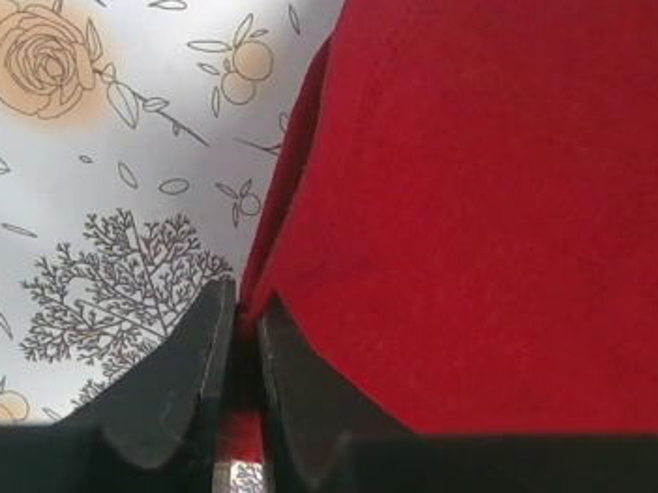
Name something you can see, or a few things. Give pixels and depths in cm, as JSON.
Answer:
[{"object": "red shirt", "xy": [600, 134], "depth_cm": 20.1}]

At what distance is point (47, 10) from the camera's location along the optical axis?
16.6cm

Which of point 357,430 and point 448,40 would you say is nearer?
point 357,430

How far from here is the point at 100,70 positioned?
17.3 cm

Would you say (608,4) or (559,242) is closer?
(608,4)

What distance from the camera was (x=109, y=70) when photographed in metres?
0.173

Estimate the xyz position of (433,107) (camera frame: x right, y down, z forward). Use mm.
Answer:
(26, -35, 190)

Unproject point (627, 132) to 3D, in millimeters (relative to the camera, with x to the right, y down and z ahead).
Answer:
(78, -30, 202)

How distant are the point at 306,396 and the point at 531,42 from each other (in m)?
0.132

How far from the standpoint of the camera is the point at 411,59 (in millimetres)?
185

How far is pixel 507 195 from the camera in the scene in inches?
7.92

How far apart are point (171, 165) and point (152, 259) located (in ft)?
0.084

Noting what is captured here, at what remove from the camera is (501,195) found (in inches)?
7.91

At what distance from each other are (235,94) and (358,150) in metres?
0.035

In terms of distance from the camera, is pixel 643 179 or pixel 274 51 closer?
pixel 274 51

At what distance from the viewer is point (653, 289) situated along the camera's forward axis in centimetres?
22.0

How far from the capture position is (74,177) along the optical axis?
0.589 feet
